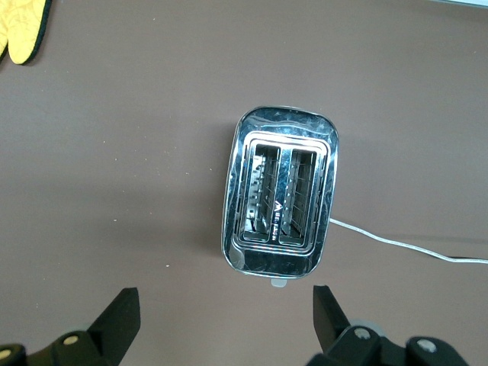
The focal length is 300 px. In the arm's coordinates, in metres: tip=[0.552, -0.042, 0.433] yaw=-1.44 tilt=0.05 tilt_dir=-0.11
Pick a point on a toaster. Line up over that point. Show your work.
Toaster: at (279, 201)
Going straight down, the gripper lands at: (234, 215)
Offset right in the image ≈ 0.065 m
Offset up in the image ≈ 0.020 m
Image right, in the arm's axes = (cos(yaw), sin(yaw)) = (cos(-1.44), sin(-1.44)) = (0.130, -0.991)
Image up, in the arm's axes = (-sin(yaw), cos(yaw)) = (0.991, 0.130)
Move = offset right × image right + offset up × image up = 0.065 × (0.130, -0.991) + 0.020 × (0.991, 0.130) = (0.028, -0.062) m
Goal = tip + move = (0.552, -0.042) + (0.028, -0.062) = (0.580, -0.104) m
Length of the move = √(0.028² + (-0.062)²) = 0.068 m
Already lined up (within 0.02 m)? 0.068 ≥ 0.02, so no
